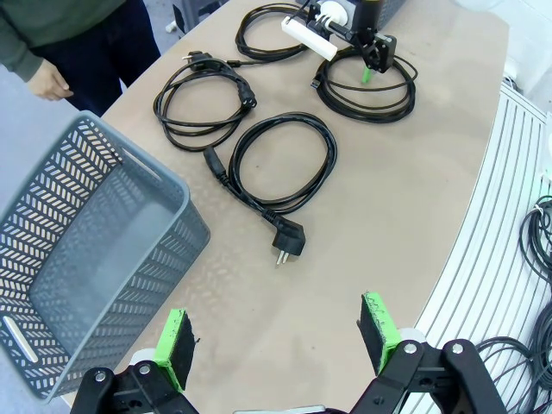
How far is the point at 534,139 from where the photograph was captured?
584 millimetres

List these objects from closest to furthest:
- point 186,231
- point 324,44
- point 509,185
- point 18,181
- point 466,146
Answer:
point 186,231 < point 324,44 < point 466,146 < point 509,185 < point 18,181

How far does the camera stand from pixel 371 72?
474mm

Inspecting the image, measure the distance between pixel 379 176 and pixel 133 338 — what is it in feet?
1.284

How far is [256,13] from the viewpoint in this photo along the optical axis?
0.528 metres

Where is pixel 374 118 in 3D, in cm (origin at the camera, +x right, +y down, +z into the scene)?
(14.7, -13.8, 43.5)

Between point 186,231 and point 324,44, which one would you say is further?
point 324,44

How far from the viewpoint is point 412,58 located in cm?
48.9

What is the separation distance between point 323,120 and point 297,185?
4.49 inches

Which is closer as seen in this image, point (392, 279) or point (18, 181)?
point (392, 279)

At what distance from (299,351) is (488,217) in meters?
0.468

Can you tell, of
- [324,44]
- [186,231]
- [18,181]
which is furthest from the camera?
[18,181]

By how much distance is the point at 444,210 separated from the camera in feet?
1.295

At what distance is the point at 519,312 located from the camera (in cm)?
46.2

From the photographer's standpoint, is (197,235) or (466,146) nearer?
(197,235)

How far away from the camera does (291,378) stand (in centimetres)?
33.7

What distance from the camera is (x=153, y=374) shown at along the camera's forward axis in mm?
86

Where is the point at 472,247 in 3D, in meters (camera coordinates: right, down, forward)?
(0.375, 0.068, 0.513)

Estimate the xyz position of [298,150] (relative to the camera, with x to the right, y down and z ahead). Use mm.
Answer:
(33, -86, 434)

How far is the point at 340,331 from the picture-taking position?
0.352m

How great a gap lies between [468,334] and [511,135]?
0.478 m

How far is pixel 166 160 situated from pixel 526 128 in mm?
830

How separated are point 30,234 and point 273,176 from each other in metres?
0.363
